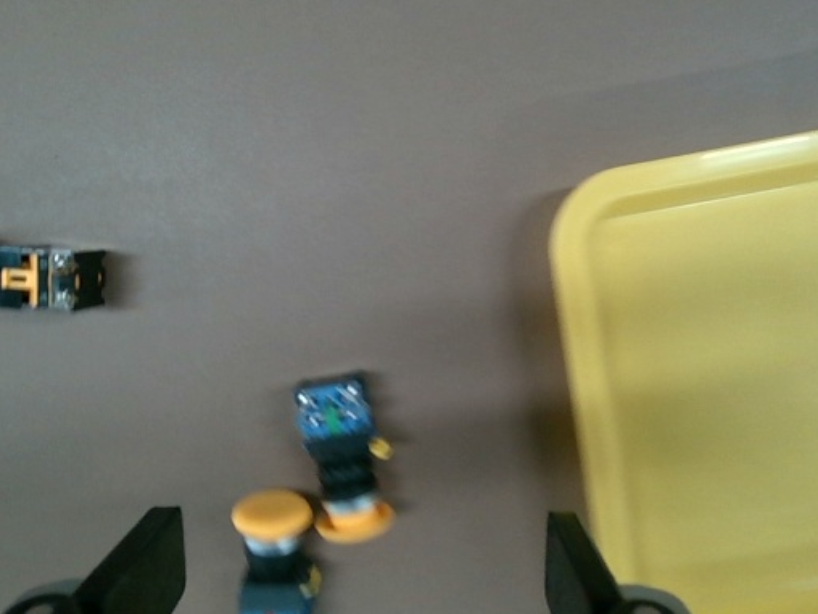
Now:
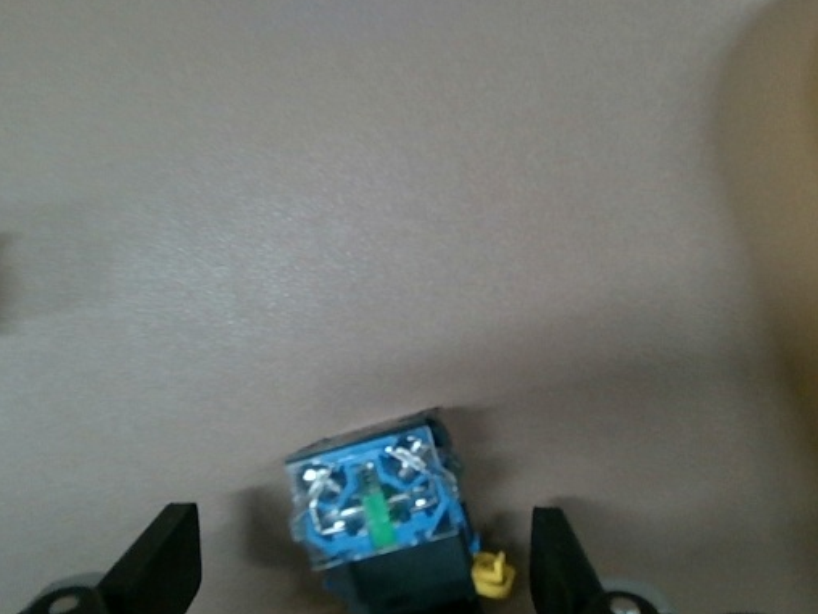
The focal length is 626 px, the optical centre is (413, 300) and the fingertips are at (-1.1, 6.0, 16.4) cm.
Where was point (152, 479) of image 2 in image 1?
[214, 390]
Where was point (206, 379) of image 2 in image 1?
[243, 341]
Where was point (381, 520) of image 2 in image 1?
[333, 421]
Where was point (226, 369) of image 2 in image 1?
[254, 337]
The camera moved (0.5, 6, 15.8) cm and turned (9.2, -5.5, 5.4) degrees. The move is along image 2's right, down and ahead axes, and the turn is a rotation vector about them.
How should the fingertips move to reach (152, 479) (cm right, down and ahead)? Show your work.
In image 1: (214, 390)
Lens distortion: small
With the camera's turn undone = (214, 390) rotated by (-9.2, 5.5, -5.4) degrees = (286, 508)
Parallax in x = 286 - 152 = 134 px
Pixels from centre = 286 - 413 = -127 px
Depth = (focal length * move right - pixels from centre * move ahead) / parallax = (626 * 0.5 - (-127) * 15.8) / 134 = (313 - (-2006.6)) / 134 = 2319.6 / 134 = 17.3 cm
Right of the camera = (x - centre x) * depth / focal length = (152 - 413) * 17.3 / 626 = -7.2 cm
Down from the camera = (y - centre y) * depth / focal length = (479 - 300) * 17.3 / 626 = 4.9 cm
Offset = (right, down, depth) - fingertips = (-7.2, 4.9, 17.3) - (-1.1, 6.0, 16.4) = (-6.1, -1.1, 0.9) cm
Between the fingers? no
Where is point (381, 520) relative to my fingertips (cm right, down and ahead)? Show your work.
In image 1: (333, 421)
Lens distortion: small, but there's too little parallax to triangulate reliably
Depth by eye ~ 13.6 cm
Right of the camera = (x - centre x) * depth / focal length = (381 - 413) * 13.6 / 626 = -0.7 cm
Down from the camera = (y - centre y) * depth / focal length = (520 - 300) * 13.6 / 626 = 4.8 cm
Offset = (right, down, depth) - fingertips = (-0.7, 4.8, 13.6) - (-1.1, 6.0, 16.4) = (0.4, -1.2, -2.8) cm
Between the fingers? maybe
